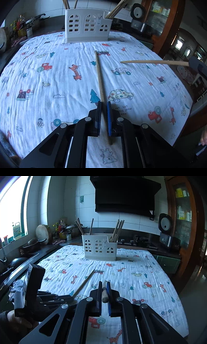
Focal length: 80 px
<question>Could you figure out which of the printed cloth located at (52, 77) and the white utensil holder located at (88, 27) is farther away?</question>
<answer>the white utensil holder</answer>
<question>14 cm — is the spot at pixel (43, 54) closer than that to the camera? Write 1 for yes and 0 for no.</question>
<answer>0</answer>
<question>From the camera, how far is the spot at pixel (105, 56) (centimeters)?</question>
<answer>about 22.6 cm</answer>
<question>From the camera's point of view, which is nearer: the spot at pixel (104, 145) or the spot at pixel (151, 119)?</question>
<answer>the spot at pixel (104, 145)</answer>
